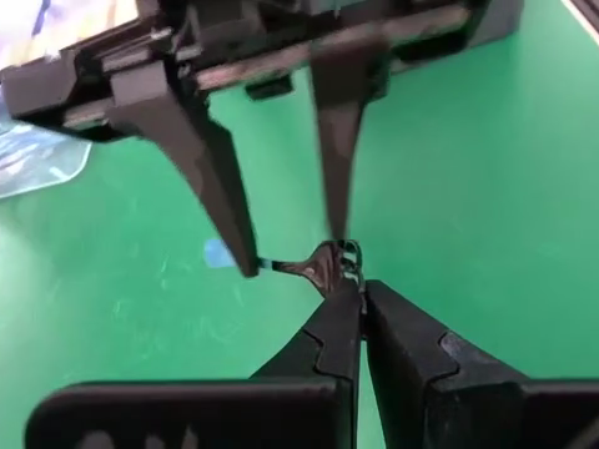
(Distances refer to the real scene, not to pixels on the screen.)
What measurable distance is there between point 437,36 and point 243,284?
226mm

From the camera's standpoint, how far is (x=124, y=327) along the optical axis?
1.126 feet

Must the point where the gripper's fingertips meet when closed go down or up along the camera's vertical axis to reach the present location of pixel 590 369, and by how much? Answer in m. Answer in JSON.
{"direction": "down", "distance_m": 0.063}

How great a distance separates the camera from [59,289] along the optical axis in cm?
39.0

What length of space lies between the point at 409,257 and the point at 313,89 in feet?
0.584

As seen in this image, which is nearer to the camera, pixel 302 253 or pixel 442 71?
pixel 302 253

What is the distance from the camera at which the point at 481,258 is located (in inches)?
10.59

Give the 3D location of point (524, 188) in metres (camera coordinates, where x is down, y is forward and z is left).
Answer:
(-0.026, 0.282, -0.163)

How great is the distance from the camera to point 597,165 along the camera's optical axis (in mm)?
273

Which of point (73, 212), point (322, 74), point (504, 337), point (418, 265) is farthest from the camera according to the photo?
point (73, 212)

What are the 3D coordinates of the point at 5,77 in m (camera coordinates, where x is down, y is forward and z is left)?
(-0.053, 0.152, 0.106)

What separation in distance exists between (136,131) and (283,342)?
0.185 metres

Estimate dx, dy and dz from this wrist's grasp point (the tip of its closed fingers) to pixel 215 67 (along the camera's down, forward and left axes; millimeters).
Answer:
(-82, 54, 50)

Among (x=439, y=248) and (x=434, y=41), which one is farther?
(x=439, y=248)

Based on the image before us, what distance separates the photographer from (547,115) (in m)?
0.305

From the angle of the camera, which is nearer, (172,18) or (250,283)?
(172,18)

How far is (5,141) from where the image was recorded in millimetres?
495

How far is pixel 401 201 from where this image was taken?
1.023 feet

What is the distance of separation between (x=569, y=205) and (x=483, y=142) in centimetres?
8.0

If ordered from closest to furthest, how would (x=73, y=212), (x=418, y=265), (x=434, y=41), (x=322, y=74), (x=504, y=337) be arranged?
(x=322, y=74) → (x=434, y=41) → (x=504, y=337) → (x=418, y=265) → (x=73, y=212)

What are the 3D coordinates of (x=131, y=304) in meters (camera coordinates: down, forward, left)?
(0.069, 0.352, 0.143)

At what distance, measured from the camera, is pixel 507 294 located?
252mm

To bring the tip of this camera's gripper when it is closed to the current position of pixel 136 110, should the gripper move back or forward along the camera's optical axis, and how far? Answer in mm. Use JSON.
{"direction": "forward", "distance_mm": 39}

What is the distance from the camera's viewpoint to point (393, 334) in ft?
0.245

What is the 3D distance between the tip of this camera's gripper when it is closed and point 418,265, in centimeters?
18.6

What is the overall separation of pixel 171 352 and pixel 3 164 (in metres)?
0.354

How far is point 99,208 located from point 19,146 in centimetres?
16.4
